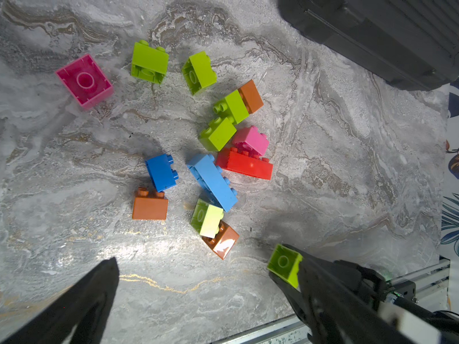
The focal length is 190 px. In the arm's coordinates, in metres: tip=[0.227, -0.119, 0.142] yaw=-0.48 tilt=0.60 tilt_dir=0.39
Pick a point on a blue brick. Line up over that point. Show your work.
Blue brick: at (164, 177)
Spot straight below the gripper: (165, 215)
Gap right in the image ~ -0.001 m
Gap up in the image ~ 0.036 m
Image right, in the arm's axes = (cos(yaw), sin(yaw)) = (cos(-0.48), sin(-0.48)) = (0.887, -0.462)
Image up, in the arm's axes = (-sin(yaw), cos(yaw)) = (0.462, 0.887)
Move = gap right * image right + gap up * image up = -0.001 * (0.887, -0.462) + 0.036 * (0.462, 0.887) = (0.016, 0.032) m
Target = tip + move = (0.227, -0.119) + (0.016, 0.032) = (0.243, -0.087) m
Distance to move = sqrt(0.016**2 + 0.032**2) = 0.036 m
Already lined up (within 0.02 m)? 0.036 >= 0.02, so no
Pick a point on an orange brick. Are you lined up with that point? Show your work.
Orange brick: at (151, 202)
Spot straight below the gripper: (165, 215)
Gap right in the image ~ -0.014 m
Gap up in the image ~ 0.013 m
Image right, in the arm's axes = (cos(yaw), sin(yaw)) = (cos(-0.48), sin(-0.48)) = (0.887, -0.462)
Image up, in the arm's axes = (-sin(yaw), cos(yaw)) = (0.462, 0.887)
Move = gap right * image right + gap up * image up = -0.014 * (0.887, -0.462) + 0.013 * (0.462, 0.887) = (-0.006, 0.018) m
Target = tip + move = (0.227, -0.119) + (-0.006, 0.018) = (0.221, -0.101) m
Distance to move = sqrt((-0.006)**2 + 0.018**2) = 0.019 m
Lined up (within 0.02 m)? 0.019 < 0.02, so yes
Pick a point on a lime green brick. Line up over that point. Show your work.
Lime green brick: at (149, 60)
Spot straight below the gripper: (165, 215)
Gap right in the image ~ -0.013 m
Gap up in the image ~ 0.138 m
Image right, in the arm's axes = (cos(yaw), sin(yaw)) = (cos(-0.48), sin(-0.48)) = (0.887, -0.462)
Image up, in the arm's axes = (-sin(yaw), cos(yaw)) = (0.462, 0.887)
Move = gap right * image right + gap up * image up = -0.013 * (0.887, -0.462) + 0.138 * (0.462, 0.887) = (0.052, 0.128) m
Target = tip + move = (0.227, -0.119) + (0.052, 0.128) = (0.279, 0.009) m
Distance to move = sqrt(0.052**2 + 0.128**2) = 0.138 m
Already lined up (within 0.02 m)? 0.138 >= 0.02, so no
